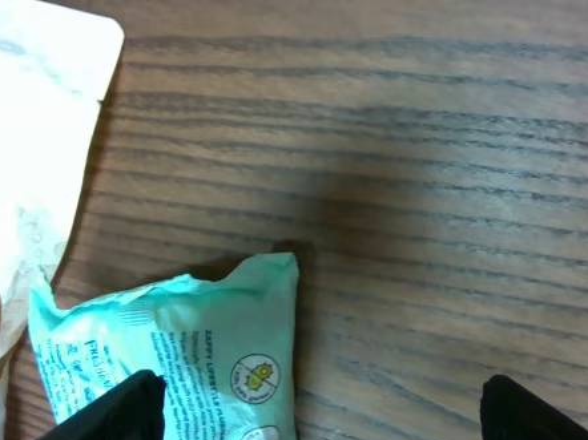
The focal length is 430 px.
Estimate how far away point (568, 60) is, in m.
0.122
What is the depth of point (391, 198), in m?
0.131
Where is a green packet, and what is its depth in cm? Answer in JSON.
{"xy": [202, 331], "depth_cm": 11.0}
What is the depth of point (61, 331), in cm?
11.4
